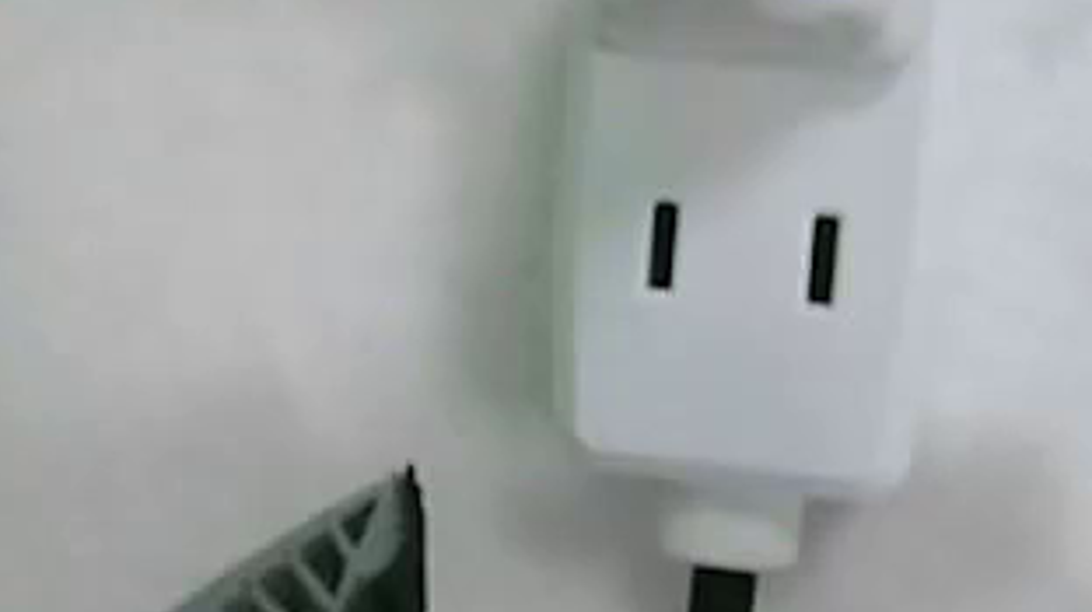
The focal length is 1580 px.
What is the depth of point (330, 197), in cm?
14.3
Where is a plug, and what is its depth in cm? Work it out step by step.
Pixel: (747, 75)
Edges: (561, 201), (914, 219)
Size in pixels = √((914 − 561)² + (219 − 201)²) = 353 px
Physical size ≈ 2.9 cm
Depth = focal length × physical size ÷ size in pixels = 1580 × 2.9 ÷ 353 = 13.0 cm
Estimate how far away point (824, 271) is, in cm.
12.8
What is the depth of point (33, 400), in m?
0.15
